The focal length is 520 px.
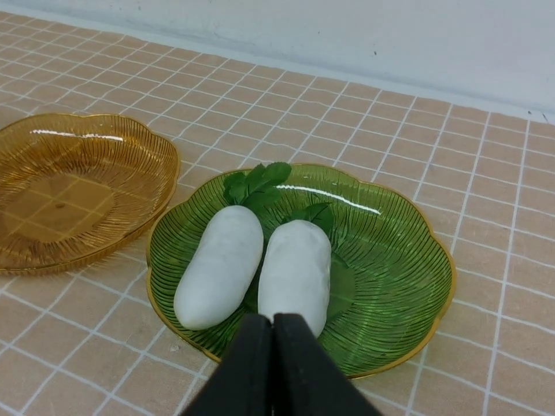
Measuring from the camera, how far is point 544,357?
15.91 inches

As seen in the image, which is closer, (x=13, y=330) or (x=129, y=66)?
(x=13, y=330)

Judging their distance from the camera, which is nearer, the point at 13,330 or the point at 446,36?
the point at 13,330

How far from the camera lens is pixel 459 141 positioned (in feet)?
2.095

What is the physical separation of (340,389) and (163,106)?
0.639 metres

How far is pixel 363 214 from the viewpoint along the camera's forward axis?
489mm

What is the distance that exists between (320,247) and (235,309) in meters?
0.084

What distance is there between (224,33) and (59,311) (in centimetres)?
55.4

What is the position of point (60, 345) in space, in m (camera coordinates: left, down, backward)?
(0.164, 0.104, -0.389)

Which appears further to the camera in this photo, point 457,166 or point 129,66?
point 129,66

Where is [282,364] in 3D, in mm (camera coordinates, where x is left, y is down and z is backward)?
(-1, 28, -94)

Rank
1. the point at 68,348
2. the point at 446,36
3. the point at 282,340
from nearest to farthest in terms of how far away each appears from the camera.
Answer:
1. the point at 282,340
2. the point at 68,348
3. the point at 446,36

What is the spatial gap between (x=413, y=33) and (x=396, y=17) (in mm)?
31

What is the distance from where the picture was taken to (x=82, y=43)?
832 mm

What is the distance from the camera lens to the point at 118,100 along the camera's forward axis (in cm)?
69.1

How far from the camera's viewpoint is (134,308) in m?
0.420

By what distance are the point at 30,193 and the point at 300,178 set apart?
0.895ft

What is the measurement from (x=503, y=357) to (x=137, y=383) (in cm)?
27.2

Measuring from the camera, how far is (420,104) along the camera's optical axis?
0.708 meters

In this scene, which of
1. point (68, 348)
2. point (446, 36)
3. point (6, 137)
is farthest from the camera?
point (446, 36)

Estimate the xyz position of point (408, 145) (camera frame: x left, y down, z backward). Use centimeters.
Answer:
(-15.5, -7.4, -63.0)

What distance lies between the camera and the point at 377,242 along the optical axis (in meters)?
0.481

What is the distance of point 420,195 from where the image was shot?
55.6 cm
